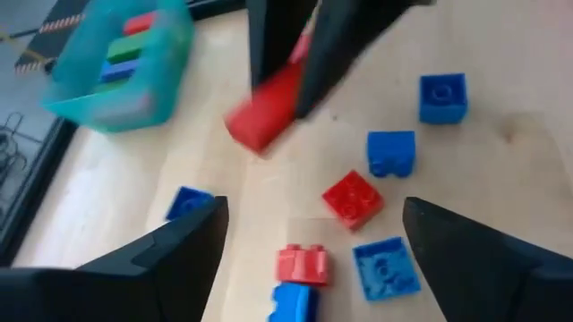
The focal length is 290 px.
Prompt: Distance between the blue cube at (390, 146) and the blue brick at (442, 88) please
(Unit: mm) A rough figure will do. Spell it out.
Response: sixty-nine millimetres

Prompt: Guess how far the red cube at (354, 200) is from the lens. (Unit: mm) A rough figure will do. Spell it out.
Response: two hundred two millimetres

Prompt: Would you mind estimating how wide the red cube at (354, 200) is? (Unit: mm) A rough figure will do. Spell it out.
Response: thirty millimetres

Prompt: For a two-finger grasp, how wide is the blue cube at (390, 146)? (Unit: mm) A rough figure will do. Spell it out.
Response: thirty-one millimetres

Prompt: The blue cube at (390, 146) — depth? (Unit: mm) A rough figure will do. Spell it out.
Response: two hundred millimetres

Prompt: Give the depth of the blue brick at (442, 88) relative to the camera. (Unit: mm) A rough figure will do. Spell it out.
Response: two hundred twenty millimetres

